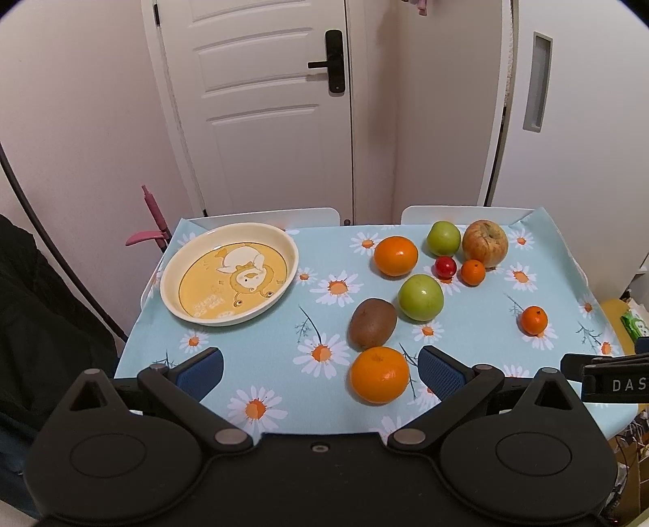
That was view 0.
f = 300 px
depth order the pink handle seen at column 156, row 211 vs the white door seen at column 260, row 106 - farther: the white door
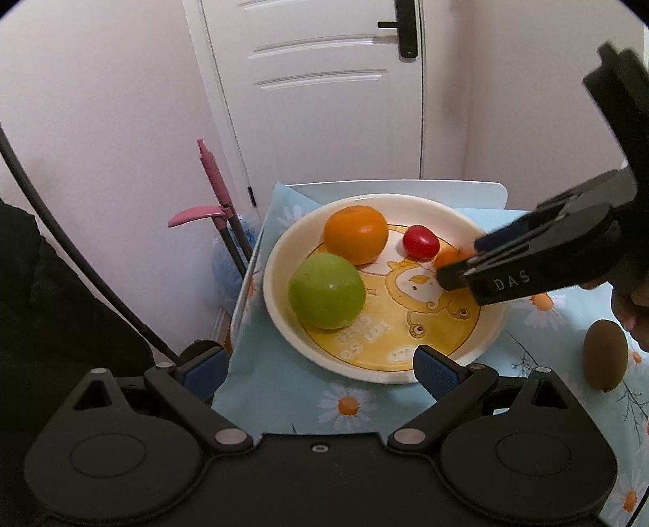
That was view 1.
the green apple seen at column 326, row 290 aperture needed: 6 cm
